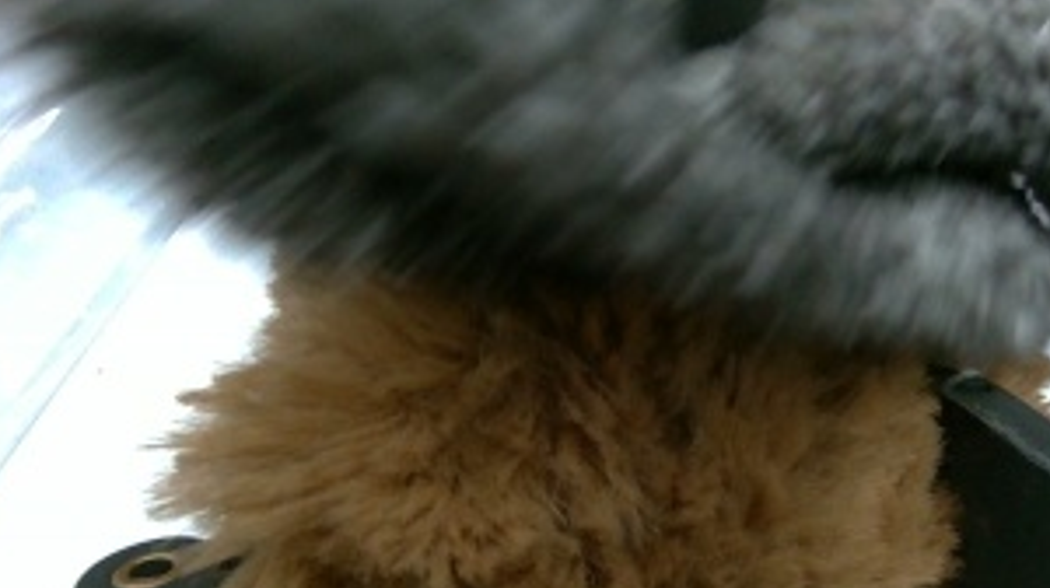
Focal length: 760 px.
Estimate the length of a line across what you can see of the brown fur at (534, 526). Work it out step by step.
Real size ≈ 7.4 cm
Endpoints: (208, 526), (953, 526)
Apparent size = 953 − 208 = 745 px
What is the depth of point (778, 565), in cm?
7.2
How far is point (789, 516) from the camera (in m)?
0.072
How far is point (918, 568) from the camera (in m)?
0.079
